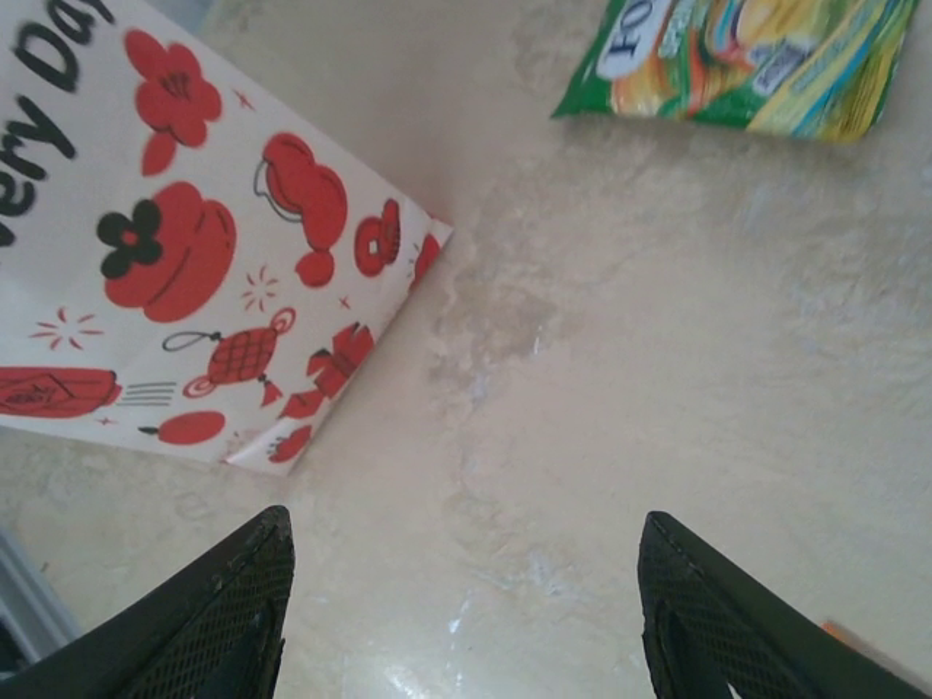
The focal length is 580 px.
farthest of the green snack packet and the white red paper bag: green snack packet
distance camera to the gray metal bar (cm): 50.1
